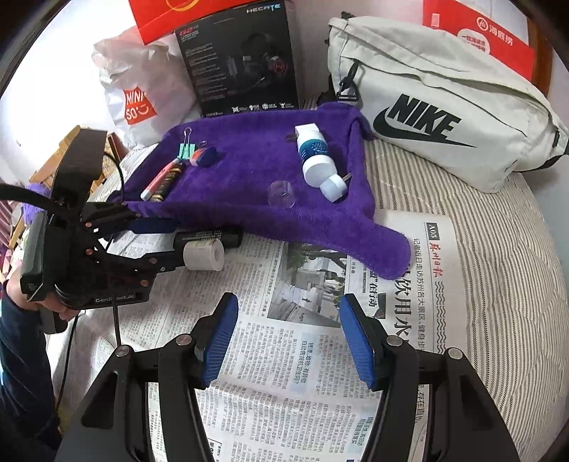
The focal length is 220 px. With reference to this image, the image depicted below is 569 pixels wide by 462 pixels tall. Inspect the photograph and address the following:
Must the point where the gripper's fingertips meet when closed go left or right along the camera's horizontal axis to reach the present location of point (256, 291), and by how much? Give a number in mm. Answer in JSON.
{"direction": "left", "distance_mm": 29}

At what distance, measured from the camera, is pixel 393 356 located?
0.065 m

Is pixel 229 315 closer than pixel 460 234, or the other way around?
pixel 229 315

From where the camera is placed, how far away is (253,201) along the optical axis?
0.238 m

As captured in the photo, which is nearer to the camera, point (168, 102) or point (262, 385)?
point (262, 385)

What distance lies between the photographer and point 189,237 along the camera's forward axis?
0.700 feet

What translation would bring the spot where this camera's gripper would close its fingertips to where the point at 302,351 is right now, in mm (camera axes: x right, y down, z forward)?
(9, 48, 22)

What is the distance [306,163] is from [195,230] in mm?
138

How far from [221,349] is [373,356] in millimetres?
62

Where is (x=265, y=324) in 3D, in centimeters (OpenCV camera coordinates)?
(-1.9, 6.8, 16.8)

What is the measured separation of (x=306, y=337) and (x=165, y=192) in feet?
0.862

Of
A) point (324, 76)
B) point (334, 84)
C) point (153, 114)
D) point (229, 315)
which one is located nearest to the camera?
point (229, 315)

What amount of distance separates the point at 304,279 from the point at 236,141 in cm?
25.3

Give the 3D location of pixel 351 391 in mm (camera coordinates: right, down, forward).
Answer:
(45, 107, 124)

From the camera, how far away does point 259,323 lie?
0.554 feet

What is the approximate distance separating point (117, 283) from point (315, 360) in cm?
16.1

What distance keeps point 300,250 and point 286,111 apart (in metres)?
0.228

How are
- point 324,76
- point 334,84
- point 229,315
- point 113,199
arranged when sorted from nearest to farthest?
point 229,315 → point 113,199 → point 334,84 → point 324,76

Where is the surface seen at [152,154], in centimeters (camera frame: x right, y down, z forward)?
(-23.5, -15.0, 30.0)

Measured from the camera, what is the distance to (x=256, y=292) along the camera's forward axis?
0.185 meters

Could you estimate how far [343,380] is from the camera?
0.132 m

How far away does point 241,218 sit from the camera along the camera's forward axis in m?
0.197

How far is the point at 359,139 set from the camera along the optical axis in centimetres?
23.6

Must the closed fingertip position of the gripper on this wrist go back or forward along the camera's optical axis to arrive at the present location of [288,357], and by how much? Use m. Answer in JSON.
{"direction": "forward", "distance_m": 0.021}

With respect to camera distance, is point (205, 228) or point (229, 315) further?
point (205, 228)

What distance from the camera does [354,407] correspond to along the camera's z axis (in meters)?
0.115

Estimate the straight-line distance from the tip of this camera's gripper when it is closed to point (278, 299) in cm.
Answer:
5.2
